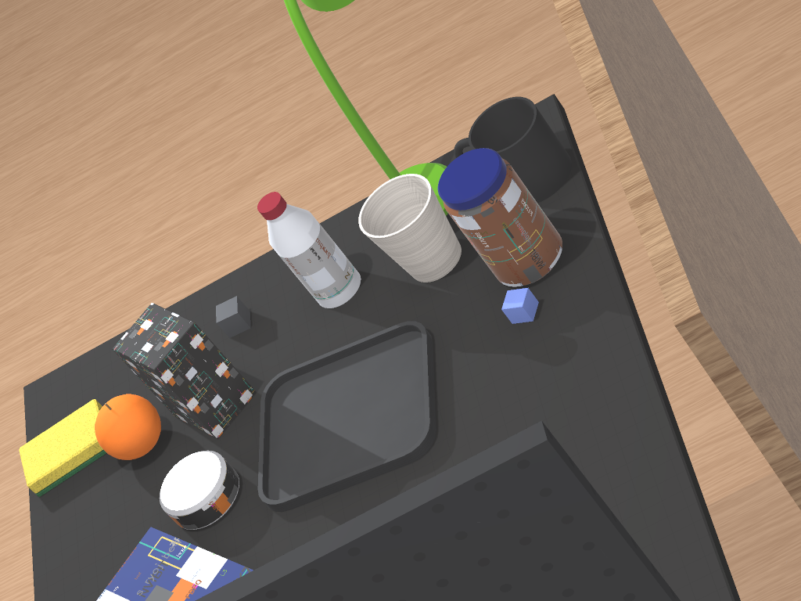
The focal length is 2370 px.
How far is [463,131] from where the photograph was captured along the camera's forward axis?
4.345 metres

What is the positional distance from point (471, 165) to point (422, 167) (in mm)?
257

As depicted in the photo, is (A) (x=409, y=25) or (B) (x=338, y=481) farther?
(A) (x=409, y=25)

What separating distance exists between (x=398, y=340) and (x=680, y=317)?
981 mm

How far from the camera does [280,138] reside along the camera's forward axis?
4.627m

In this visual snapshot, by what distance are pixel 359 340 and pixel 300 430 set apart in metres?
0.119

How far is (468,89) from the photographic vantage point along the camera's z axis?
442.0cm

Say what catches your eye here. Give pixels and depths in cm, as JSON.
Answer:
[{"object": "mug", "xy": [522, 145], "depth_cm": 255.2}, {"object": "block", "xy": [233, 317], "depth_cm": 270.8}]

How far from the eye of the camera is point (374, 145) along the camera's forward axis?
2640mm

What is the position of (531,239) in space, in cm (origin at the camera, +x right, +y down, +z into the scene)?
(13.8, -6.4, 248.6)

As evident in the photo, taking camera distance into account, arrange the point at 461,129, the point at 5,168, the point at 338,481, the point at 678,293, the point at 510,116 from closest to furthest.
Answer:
the point at 678,293 < the point at 338,481 < the point at 510,116 < the point at 461,129 < the point at 5,168

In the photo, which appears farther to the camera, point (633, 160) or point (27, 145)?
point (27, 145)

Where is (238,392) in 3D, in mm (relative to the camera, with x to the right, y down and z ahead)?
(-179, 102, 2626)

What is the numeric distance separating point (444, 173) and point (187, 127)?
7.859 feet

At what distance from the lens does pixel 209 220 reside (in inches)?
180.04

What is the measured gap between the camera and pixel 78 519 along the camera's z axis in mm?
2659

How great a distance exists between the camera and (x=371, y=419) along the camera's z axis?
8.245 ft

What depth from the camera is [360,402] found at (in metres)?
2.539
